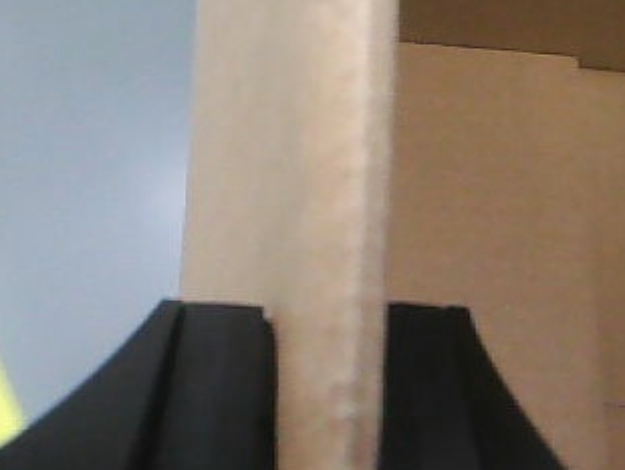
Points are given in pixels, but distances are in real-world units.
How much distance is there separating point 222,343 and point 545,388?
0.252m

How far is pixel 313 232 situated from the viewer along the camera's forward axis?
10.0 centimetres

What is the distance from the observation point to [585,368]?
34.4cm

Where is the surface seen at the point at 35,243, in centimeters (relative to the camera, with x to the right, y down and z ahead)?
(-42.5, 1.2, 152.3)

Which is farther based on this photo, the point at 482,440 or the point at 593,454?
the point at 593,454

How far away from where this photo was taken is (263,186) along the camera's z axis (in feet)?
0.425

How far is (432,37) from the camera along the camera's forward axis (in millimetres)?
354

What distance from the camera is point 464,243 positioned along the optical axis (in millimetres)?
345

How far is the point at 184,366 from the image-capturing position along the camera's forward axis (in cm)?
10.1

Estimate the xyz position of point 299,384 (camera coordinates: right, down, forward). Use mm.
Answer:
(-1, 14, 95)

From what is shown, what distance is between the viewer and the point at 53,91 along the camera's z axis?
5.630ft

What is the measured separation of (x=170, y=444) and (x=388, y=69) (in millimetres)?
42

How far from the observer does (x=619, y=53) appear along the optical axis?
36.6 centimetres

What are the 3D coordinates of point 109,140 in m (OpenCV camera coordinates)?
(-0.343, -0.160, 1.665)

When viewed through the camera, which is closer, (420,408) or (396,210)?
(420,408)

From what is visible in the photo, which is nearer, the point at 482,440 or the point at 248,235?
the point at 482,440

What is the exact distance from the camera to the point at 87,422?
0.287 ft

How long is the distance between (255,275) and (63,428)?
0.145 feet

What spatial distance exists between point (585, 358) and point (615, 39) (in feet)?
0.371

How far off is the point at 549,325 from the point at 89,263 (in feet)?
4.096

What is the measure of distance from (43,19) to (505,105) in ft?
5.233

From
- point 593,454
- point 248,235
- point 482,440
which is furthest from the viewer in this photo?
point 593,454

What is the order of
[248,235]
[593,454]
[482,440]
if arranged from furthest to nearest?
[593,454], [248,235], [482,440]
